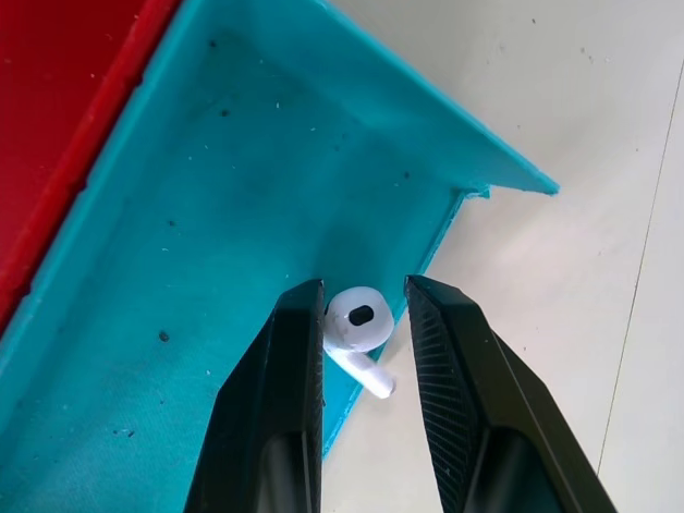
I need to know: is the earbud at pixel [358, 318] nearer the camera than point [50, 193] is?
nope
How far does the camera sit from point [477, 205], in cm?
roughly 12.6 cm
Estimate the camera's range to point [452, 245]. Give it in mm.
roughly 125 mm
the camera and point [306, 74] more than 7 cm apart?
yep
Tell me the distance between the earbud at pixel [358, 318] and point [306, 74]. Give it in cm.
roughly 5.7 cm
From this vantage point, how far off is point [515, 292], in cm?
roughly 13.7 cm
